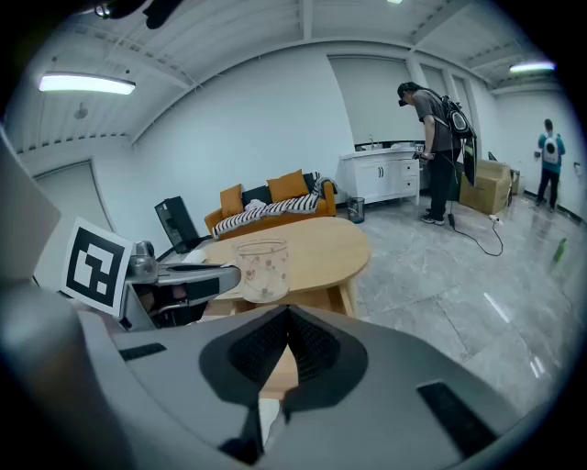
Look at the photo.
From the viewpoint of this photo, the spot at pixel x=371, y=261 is 95.6 centimeters away.
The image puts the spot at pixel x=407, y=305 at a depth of 56.6 centimeters.
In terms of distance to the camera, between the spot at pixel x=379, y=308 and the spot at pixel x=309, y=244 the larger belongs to the spot at pixel x=379, y=308.
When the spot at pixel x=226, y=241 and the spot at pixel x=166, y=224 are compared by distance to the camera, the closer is the spot at pixel x=226, y=241.
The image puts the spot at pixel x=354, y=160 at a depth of 141.2 centimeters.
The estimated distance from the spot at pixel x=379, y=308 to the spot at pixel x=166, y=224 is 310.5 centimeters.
